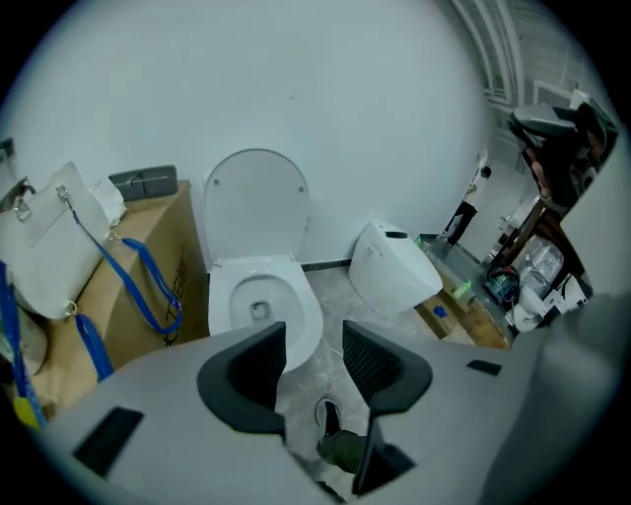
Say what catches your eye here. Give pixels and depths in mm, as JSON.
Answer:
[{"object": "bowl", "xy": [258, 305], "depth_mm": 683}]

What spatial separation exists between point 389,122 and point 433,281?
1.00 meters

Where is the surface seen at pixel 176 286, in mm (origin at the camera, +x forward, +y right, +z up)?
(380, -448, -116)

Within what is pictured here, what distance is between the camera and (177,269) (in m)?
0.40

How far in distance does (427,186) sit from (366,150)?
2.927 feet

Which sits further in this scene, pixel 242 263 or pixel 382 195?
pixel 382 195

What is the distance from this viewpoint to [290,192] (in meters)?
0.51

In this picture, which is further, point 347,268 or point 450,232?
point 450,232

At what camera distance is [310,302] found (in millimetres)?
537

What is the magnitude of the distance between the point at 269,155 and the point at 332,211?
0.58 meters

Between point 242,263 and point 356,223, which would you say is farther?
point 356,223

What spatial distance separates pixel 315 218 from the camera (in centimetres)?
91.6

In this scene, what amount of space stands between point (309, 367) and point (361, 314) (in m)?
0.55

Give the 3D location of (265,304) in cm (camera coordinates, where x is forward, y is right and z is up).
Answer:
(69.2, -23.7, -26.2)

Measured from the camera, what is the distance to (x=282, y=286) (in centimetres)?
62.3

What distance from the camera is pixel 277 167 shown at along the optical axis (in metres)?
0.44

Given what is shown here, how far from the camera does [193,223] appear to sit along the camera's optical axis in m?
0.60

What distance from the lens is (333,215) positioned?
37.67 inches
